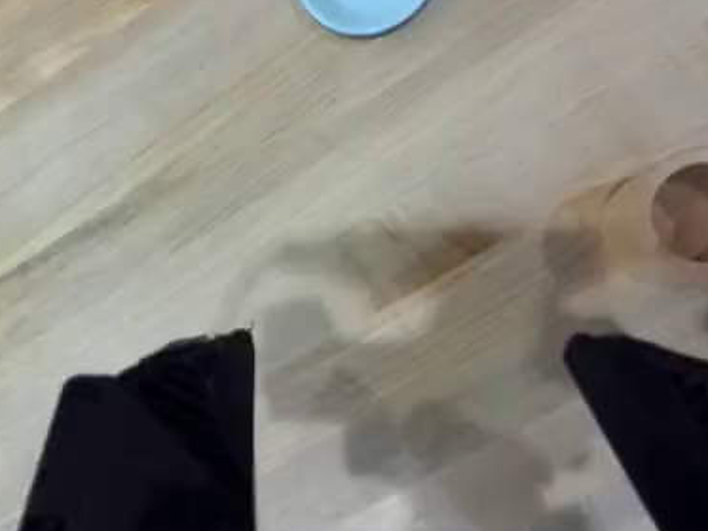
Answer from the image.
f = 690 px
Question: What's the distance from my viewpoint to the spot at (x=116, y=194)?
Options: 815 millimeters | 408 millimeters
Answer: 408 millimeters

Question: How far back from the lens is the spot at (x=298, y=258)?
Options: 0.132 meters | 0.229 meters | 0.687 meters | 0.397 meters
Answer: 0.397 meters

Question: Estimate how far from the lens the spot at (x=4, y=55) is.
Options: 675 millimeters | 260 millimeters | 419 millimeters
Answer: 419 millimeters

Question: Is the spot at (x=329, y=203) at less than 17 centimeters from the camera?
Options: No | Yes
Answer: No

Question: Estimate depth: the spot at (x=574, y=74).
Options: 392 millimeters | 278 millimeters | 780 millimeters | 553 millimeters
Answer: 392 millimeters

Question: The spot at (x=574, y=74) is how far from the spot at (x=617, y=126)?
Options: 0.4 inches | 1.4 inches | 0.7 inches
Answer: 1.4 inches

